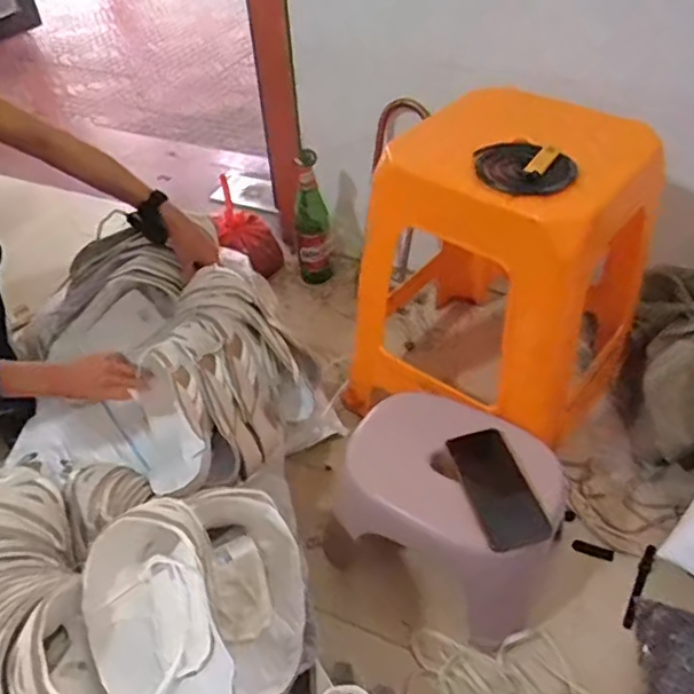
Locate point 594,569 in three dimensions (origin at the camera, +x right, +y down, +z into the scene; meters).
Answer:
(0.354, 0.318, 0.917)

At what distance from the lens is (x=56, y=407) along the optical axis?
41.82 inches

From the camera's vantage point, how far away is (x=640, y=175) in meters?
0.856

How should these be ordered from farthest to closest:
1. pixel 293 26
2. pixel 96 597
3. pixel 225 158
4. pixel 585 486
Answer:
pixel 225 158 > pixel 293 26 > pixel 585 486 > pixel 96 597

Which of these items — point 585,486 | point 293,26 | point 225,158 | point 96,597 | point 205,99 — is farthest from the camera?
point 205,99

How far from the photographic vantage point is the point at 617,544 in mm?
962

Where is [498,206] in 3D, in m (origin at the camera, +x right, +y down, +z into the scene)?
(0.175, -0.162, 0.739)

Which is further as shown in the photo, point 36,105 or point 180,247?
point 36,105

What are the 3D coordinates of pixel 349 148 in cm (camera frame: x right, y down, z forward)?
(0.6, -40.3, 129.9)

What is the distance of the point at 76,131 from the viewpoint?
2.234 meters

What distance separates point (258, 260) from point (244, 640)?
86.1 centimetres

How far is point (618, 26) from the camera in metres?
1.108

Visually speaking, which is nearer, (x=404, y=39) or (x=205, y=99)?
(x=404, y=39)

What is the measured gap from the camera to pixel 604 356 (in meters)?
1.063

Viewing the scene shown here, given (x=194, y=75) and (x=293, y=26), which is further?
(x=194, y=75)

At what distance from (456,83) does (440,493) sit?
31.31 inches

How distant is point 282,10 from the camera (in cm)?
115.1

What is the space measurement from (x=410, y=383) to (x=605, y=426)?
0.335m

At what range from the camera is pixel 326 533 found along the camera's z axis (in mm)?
984

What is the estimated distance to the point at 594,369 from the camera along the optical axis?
3.466 ft

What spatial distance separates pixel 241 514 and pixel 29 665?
0.276 metres

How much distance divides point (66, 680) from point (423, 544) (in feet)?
1.344

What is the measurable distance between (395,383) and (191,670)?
540 mm
